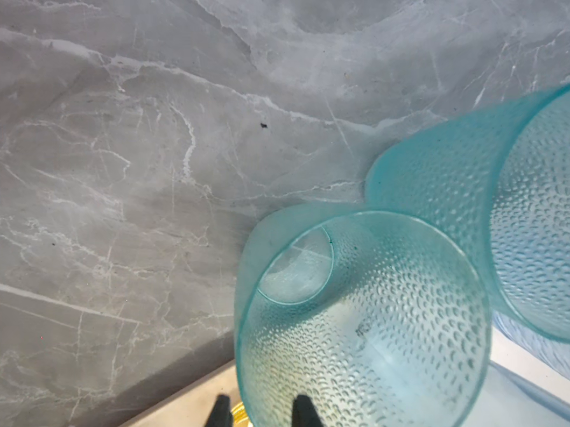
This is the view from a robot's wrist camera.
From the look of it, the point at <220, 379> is 0.216 metres from the camera.
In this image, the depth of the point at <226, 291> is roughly 0.215 metres.
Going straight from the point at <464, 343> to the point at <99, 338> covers 0.187 metres.
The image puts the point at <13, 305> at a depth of 0.193 metres.
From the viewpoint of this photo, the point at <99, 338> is 0.204 metres away.
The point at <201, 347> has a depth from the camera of 0.215 metres.
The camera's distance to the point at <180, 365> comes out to 0.214 metres.
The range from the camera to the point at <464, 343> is 0.120 metres.
